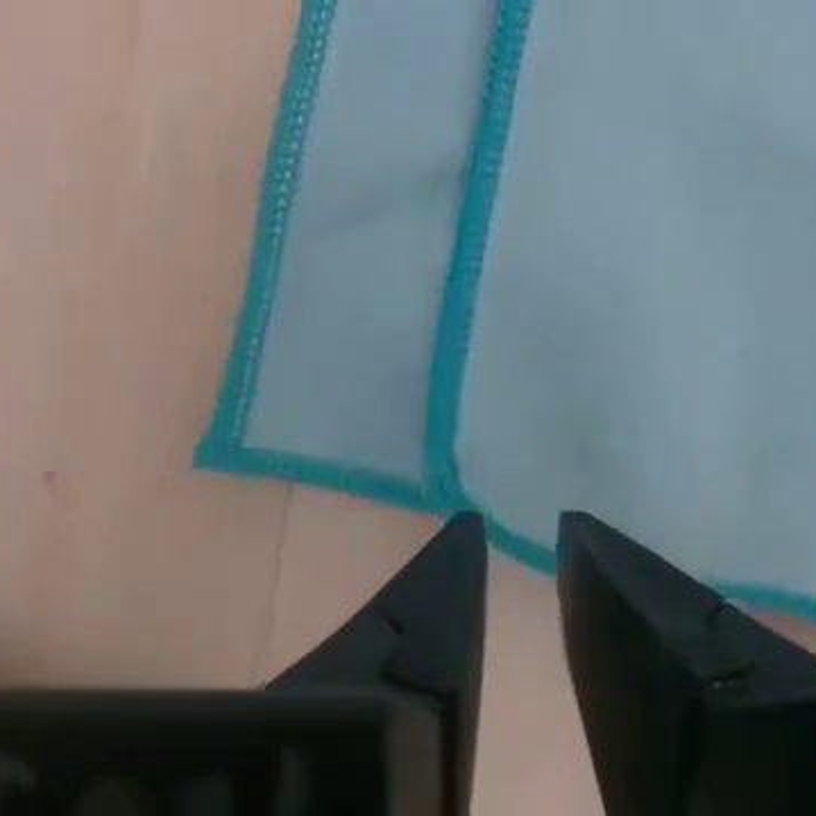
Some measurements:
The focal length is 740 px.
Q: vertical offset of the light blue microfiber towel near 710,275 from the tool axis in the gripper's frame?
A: Up 0.030m.
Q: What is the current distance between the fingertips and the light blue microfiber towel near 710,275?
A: Approximately 0.070m.
